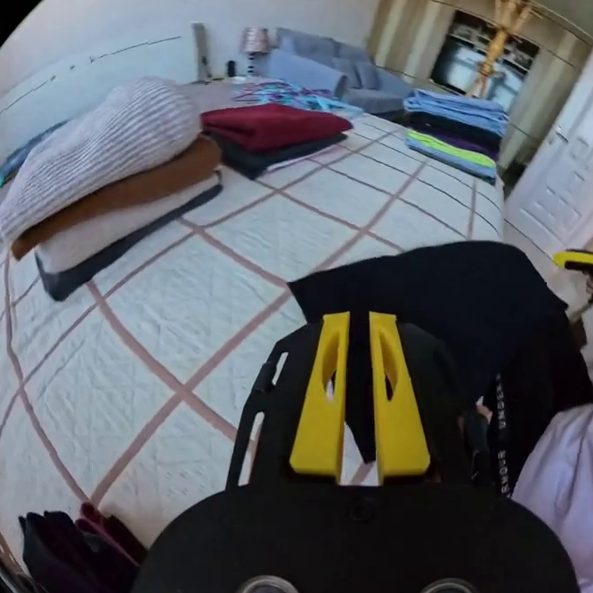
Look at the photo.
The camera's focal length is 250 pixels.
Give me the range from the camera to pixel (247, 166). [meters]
0.572m.
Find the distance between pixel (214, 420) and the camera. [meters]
0.269m.
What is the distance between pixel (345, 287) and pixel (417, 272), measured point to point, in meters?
0.155m.
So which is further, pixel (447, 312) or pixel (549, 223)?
Pixel (549, 223).
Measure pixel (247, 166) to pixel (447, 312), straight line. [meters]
0.551m.
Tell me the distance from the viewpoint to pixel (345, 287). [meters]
0.361m.
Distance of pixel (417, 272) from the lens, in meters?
0.410m.
